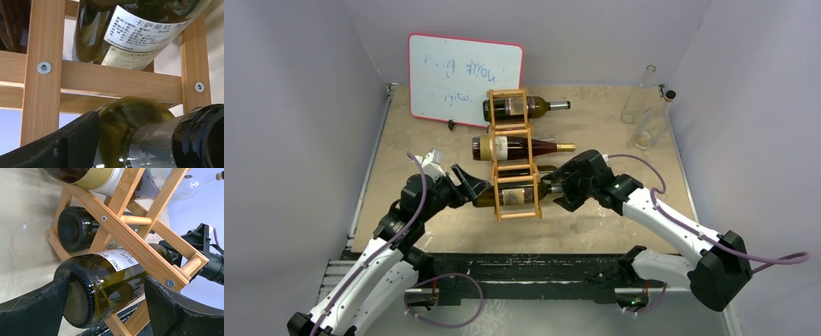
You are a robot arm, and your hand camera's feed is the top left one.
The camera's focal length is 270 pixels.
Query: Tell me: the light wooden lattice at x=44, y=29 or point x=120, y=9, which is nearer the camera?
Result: Point x=120, y=9, it seems.
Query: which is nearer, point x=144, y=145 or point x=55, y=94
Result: I'd say point x=144, y=145.
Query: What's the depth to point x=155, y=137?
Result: Point x=155, y=137 sits about 11.1 cm away.
